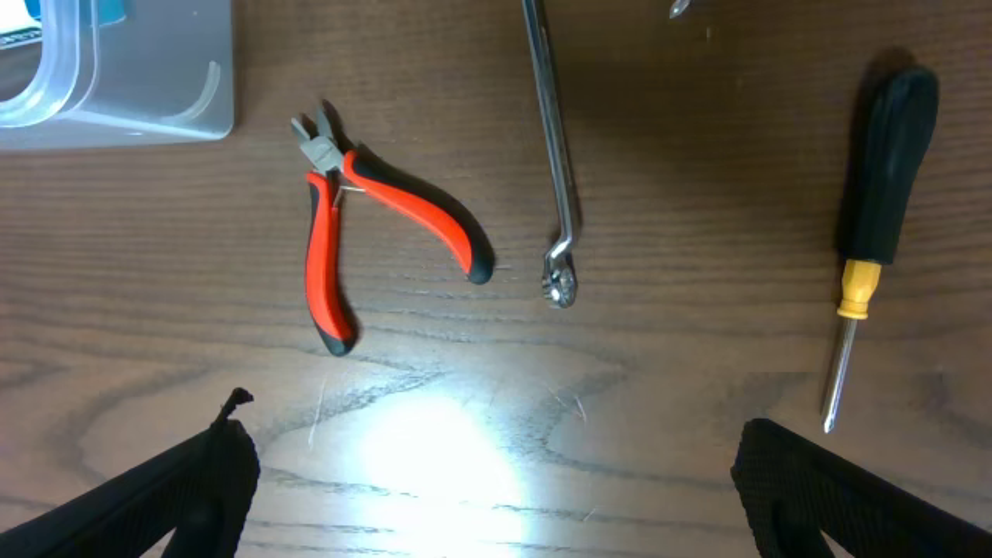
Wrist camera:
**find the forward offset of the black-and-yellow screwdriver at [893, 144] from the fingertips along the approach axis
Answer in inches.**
4.9 inches

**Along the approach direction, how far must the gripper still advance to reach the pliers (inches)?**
5.3 inches

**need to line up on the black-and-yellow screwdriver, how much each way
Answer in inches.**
6.1 inches to the right; 1.5 inches up

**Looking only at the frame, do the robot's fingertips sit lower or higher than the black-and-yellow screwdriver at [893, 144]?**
lower

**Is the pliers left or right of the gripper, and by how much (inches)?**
0.9 inches to the left

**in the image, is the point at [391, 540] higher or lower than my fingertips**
lower

